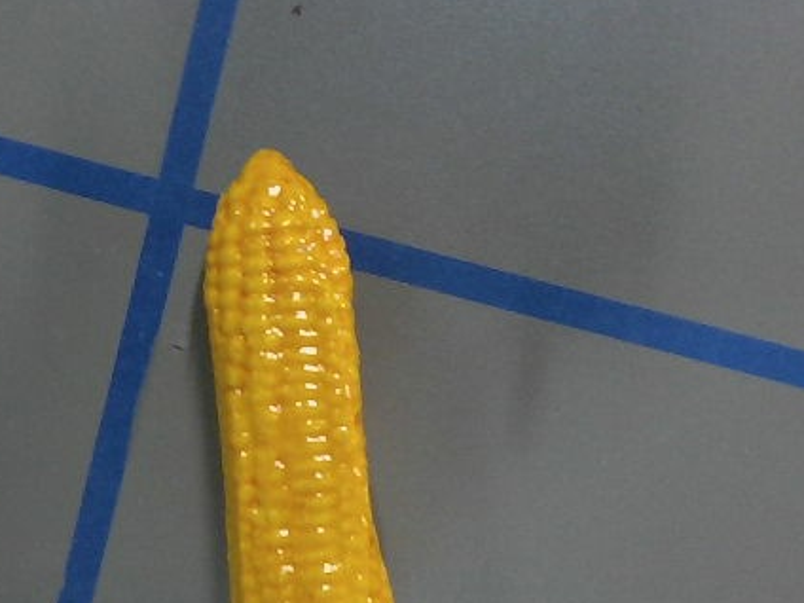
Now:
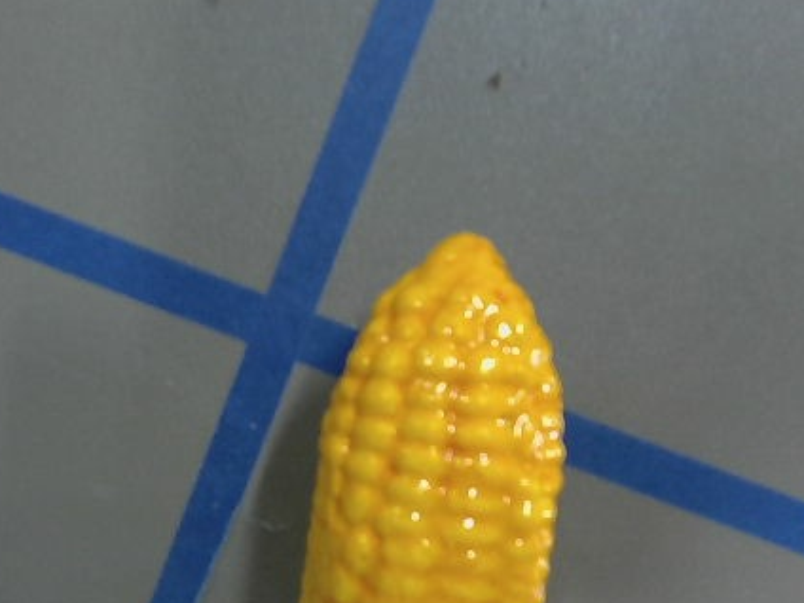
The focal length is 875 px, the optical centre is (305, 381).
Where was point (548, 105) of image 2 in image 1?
[337, 21]
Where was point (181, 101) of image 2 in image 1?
[82, 49]
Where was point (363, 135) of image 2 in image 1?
[211, 58]
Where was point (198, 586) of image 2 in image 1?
[135, 395]
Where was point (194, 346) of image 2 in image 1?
[112, 221]
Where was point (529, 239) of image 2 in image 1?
[337, 118]
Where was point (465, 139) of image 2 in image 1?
[282, 52]
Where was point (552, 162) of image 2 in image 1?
[345, 61]
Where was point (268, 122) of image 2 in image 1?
[144, 56]
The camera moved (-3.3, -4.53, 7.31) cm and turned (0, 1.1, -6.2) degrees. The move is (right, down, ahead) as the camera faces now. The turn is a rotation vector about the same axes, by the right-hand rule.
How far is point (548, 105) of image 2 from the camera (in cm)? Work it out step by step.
In image 1: (337, 21)
Lens distortion: small
Corrected for the turn = (337, 21) rotated by (0, -1.1, 6.2) degrees = (359, 26)
Disparity in x = 359 - 548 = -189 px
Pixels from centre = 359 - 305 = 54 px
Depth = (focal length * move right - pixels from centre * move ahead) / disparity = (875 * (-3.3) - 54 * 7.31) / (-189) = (-2887.5 - 394.74) / (-189) = -3282.24 / (-189) = 17.4 cm
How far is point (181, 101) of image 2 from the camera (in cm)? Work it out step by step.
In image 1: (82, 49)
Lens distortion: small
Corrected for the turn = (82, 49) rotated by (0, -1.1, 6.2) degrees = (101, 24)
Disparity in x = 101 - 181 = -80 px
Pixels from centre = 101 - 305 = -204 px
Depth = (focal length * move right - pixels from centre * move ahead) / disparity = (875 * (-3.3) - (-204) * 7.31) / (-80) = (-2887.5 - (-1491.24)) / (-80) = -1396.26 / (-80) = 17.5 cm
